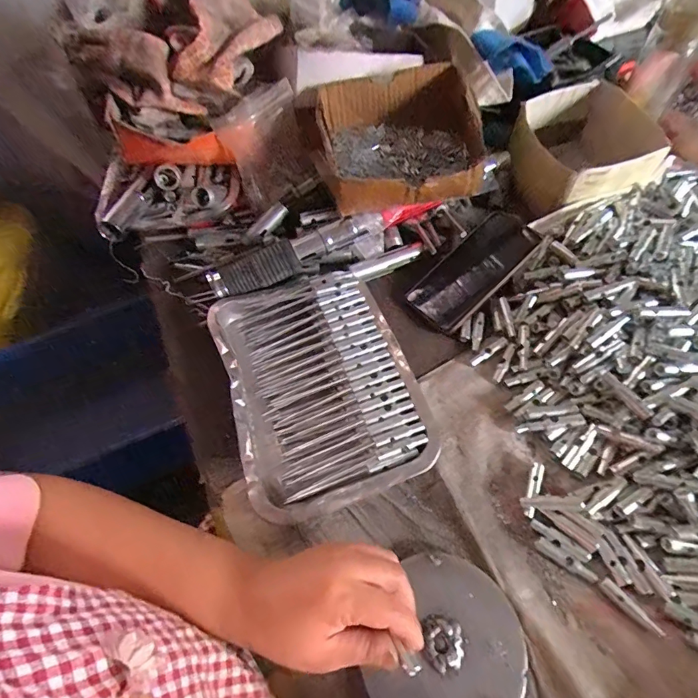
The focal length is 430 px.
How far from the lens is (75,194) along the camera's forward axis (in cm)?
97.8

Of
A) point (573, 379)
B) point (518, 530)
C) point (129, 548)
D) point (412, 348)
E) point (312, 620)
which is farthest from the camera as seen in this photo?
point (412, 348)

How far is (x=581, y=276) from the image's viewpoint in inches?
18.31

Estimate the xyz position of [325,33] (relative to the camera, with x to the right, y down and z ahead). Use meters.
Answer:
(-0.030, -0.402, 0.544)

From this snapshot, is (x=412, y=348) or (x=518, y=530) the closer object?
(x=518, y=530)

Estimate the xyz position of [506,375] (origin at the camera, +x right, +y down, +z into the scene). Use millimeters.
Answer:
(169, 28, 458)

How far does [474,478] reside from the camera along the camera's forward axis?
1.339 ft

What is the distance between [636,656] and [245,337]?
45.2 cm

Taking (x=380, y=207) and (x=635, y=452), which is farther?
(x=380, y=207)

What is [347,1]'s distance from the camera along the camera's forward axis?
530mm

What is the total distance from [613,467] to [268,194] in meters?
0.498

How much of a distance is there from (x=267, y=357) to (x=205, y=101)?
12.99 inches

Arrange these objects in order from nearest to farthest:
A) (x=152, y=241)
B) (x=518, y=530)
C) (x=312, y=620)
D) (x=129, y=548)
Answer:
(x=312, y=620) → (x=129, y=548) → (x=518, y=530) → (x=152, y=241)

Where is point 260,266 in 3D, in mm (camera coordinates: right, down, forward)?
(-105, -98, 505)

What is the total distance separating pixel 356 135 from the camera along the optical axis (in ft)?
1.784

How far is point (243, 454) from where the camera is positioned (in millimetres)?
393

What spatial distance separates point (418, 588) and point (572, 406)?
0.228m

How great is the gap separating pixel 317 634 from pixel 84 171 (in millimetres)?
1002

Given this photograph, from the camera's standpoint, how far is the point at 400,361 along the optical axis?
1.485 ft

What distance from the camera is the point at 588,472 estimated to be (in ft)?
1.321

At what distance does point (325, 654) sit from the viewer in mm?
280

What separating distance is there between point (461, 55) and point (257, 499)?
562mm
